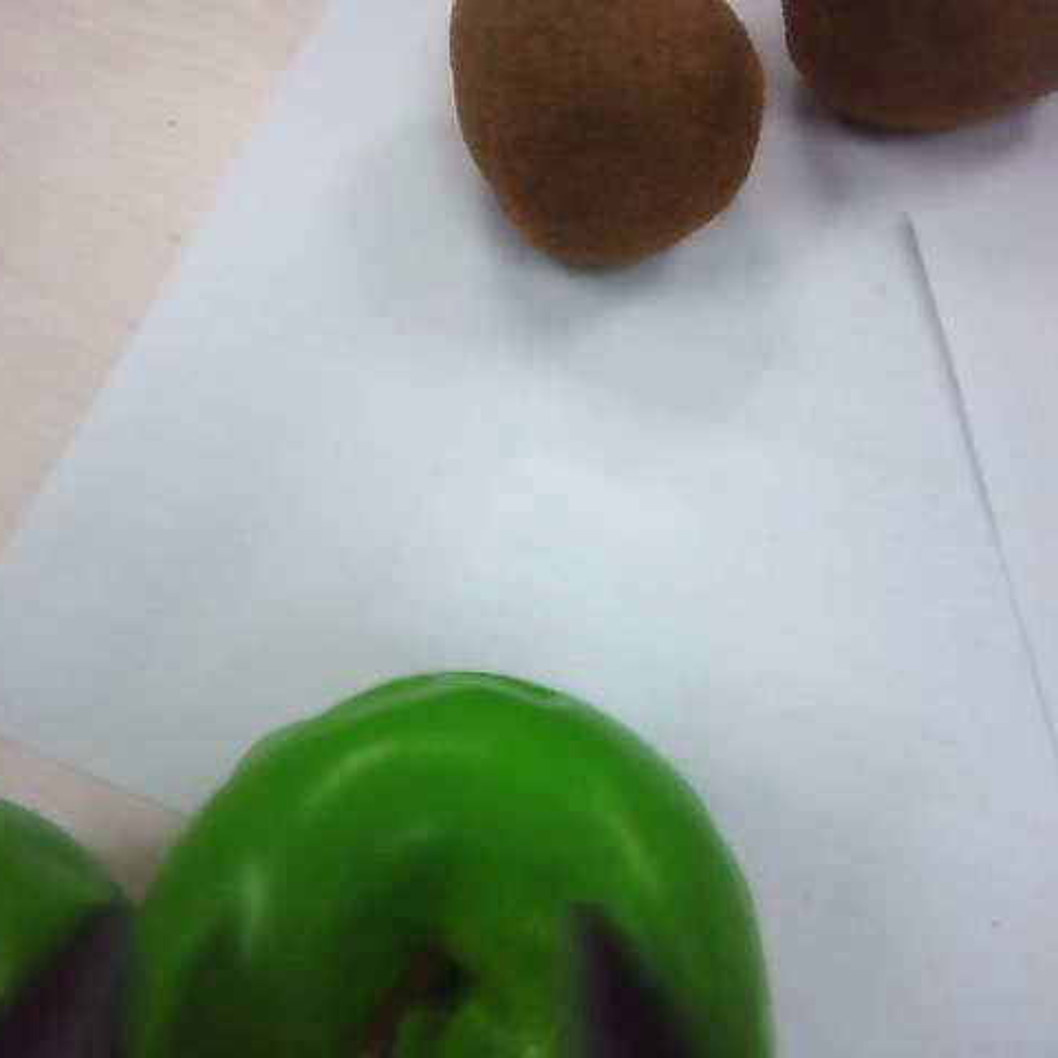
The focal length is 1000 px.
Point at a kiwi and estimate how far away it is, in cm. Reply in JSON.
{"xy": [607, 115], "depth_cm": 18.4}
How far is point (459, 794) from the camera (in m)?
0.115
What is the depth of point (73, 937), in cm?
8.7
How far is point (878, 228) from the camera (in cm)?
22.0
